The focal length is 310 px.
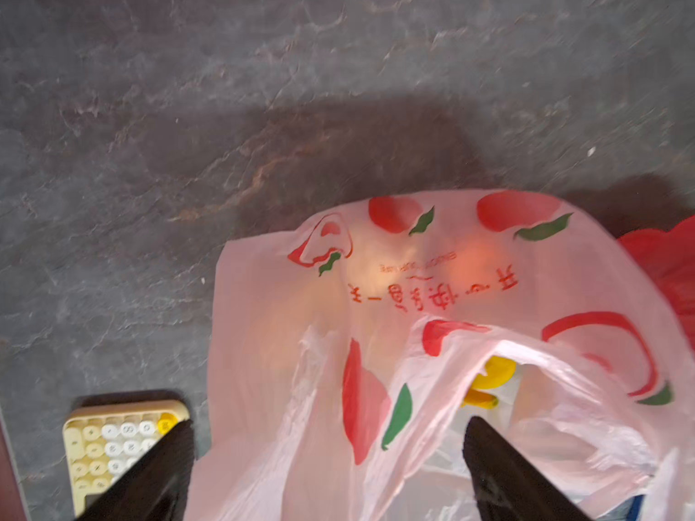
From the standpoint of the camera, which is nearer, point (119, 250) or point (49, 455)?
point (119, 250)

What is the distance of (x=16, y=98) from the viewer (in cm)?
27.3

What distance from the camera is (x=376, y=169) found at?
0.318 m

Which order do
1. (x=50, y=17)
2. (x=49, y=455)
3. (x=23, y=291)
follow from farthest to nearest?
(x=49, y=455)
(x=23, y=291)
(x=50, y=17)

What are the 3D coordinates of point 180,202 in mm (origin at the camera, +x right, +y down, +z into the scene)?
(-169, -55, 302)

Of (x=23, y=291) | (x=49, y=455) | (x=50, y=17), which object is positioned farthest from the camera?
(x=49, y=455)

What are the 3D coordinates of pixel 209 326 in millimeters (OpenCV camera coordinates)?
(-149, 66, 323)

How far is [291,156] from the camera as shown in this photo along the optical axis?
308 mm

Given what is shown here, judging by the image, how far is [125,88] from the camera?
0.282 metres

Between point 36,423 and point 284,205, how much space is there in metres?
0.353

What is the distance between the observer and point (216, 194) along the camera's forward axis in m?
0.305

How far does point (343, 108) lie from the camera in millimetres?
307

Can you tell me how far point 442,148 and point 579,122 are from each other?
145 millimetres

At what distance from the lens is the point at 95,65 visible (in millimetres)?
277

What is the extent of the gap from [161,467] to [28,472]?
1.432 feet

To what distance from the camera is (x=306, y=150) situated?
1.012ft

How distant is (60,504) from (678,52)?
808 millimetres

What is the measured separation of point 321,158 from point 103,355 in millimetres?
302

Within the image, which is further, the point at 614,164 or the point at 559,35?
the point at 614,164

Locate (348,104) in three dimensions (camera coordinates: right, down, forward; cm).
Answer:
(0.0, -14.5, 30.6)

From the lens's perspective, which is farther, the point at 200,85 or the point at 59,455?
the point at 59,455

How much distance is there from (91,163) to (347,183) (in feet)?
0.833

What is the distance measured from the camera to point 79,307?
305 millimetres
